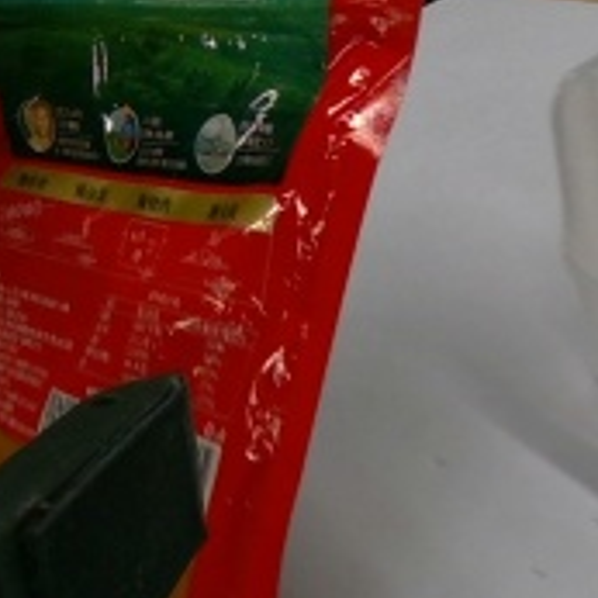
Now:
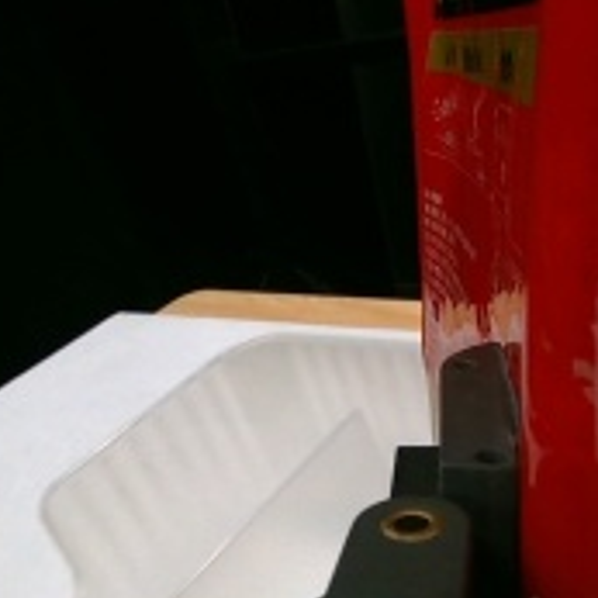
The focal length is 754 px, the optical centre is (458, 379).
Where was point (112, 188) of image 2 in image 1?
out of view
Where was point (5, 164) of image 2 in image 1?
out of view
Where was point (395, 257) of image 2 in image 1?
out of view
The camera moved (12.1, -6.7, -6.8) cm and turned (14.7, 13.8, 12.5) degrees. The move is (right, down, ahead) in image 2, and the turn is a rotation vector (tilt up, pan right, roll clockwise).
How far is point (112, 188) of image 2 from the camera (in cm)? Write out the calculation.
In image 1: out of view, so can't triangulate
Depth ≈ 118.8 cm
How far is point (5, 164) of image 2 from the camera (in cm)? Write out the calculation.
In image 1: out of view, so can't triangulate
Depth ≈ 104.4 cm
